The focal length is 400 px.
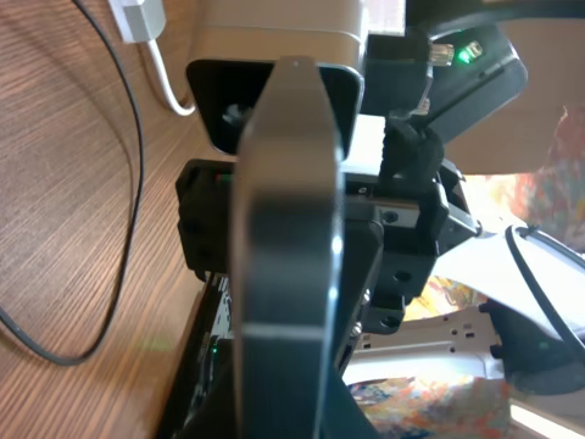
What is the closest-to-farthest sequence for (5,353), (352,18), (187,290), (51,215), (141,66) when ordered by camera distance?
1. (352,18)
2. (5,353)
3. (51,215)
4. (141,66)
5. (187,290)

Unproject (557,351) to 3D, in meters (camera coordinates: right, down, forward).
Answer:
(0.227, 0.114, 0.342)

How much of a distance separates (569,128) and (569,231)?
76.4cm

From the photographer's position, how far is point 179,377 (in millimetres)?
465

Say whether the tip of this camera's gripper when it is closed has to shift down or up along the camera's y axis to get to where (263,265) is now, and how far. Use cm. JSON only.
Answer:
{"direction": "up", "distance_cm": 2.9}

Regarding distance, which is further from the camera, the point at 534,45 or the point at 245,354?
the point at 534,45

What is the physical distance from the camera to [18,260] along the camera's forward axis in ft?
0.70

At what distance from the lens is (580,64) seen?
755mm

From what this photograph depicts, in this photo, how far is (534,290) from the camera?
28.8 centimetres

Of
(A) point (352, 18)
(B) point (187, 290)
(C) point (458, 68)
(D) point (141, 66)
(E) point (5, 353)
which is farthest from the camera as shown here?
(B) point (187, 290)

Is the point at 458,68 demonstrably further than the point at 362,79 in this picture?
Yes

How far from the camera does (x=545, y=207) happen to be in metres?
2.60

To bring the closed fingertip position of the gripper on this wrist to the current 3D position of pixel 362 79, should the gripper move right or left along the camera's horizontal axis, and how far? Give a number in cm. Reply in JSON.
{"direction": "right", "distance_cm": 2.0}

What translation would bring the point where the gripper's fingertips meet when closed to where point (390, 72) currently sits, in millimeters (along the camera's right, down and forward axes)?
(28, -70, 3)

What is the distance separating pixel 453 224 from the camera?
0.764ft

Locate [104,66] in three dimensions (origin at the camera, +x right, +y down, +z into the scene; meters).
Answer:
(-0.142, -0.115, 0.291)

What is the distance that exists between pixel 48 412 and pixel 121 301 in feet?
0.33

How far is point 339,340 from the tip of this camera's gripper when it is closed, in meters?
0.02

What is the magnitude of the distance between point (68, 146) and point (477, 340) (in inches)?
15.28

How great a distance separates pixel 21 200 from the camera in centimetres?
21.4

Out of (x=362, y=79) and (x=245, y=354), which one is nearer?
(x=245, y=354)

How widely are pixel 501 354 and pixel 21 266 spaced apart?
0.40 meters

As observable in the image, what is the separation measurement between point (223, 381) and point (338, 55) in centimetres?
7.2

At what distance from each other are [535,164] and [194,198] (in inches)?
36.86

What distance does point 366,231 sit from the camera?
128 mm

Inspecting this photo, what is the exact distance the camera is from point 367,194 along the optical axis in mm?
149

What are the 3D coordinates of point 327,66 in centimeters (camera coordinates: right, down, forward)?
(0.8, -3.4, 8.9)
